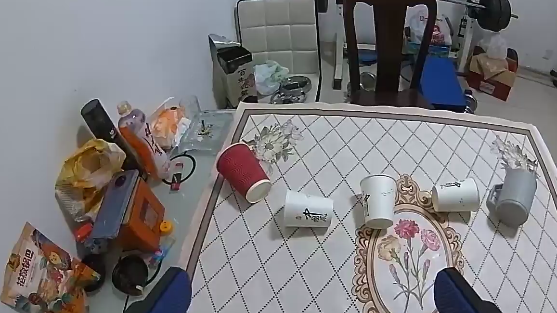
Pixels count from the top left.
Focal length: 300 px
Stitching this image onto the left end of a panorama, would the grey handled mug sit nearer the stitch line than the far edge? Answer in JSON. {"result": "yes"}
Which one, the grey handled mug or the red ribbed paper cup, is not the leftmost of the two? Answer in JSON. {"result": "the grey handled mug"}
